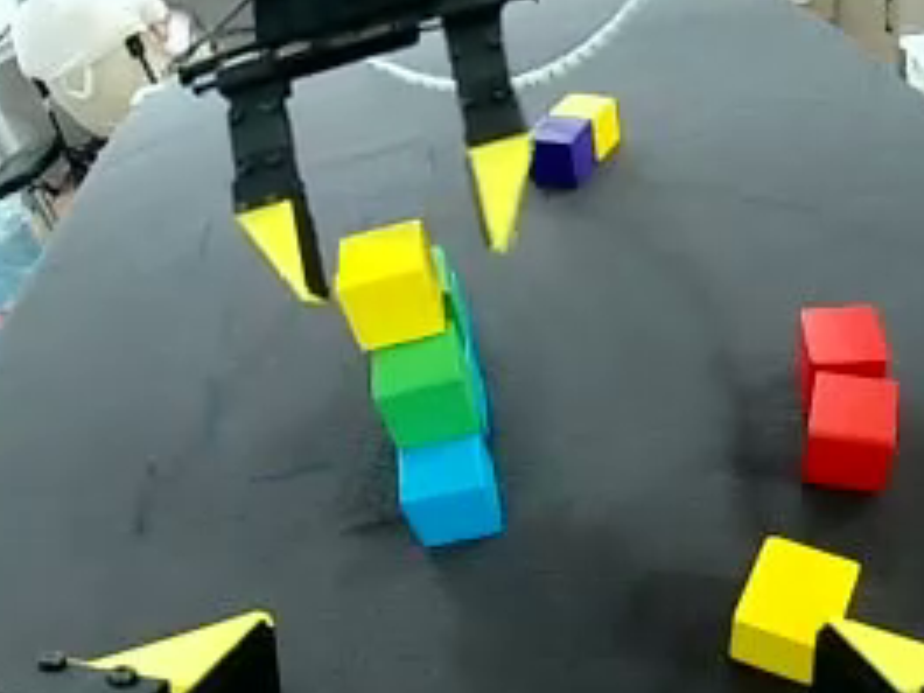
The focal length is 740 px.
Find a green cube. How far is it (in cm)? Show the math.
Pixel: (418, 379)
Opposite edges: (379, 405), (475, 372)
Span in the image = √((475 - 379)² + (405 - 372)²) = 102 px
Real span ≈ 3.4 cm
Depth = focal length · real span / span in the image = 740 · 3.4 / 102 = 24.7 cm
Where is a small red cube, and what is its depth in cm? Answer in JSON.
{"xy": [852, 411], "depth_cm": 23.9}
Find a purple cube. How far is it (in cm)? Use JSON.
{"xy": [565, 159], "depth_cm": 40.5}
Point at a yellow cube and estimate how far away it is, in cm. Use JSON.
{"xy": [799, 589], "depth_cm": 19.7}
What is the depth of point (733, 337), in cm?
31.5
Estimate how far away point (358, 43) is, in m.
0.247
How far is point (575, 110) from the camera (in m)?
0.424
